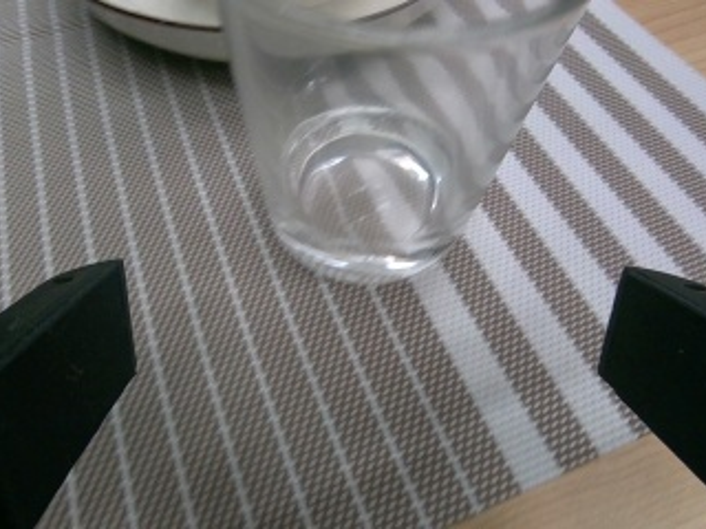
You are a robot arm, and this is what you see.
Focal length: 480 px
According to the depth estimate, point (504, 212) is 6 inches from the camera.
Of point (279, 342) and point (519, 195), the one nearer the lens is point (279, 342).
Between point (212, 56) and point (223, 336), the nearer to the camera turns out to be point (223, 336).
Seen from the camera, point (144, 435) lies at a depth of 5 inches.
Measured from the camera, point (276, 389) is 5 inches away.
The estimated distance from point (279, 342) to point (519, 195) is 4 inches.
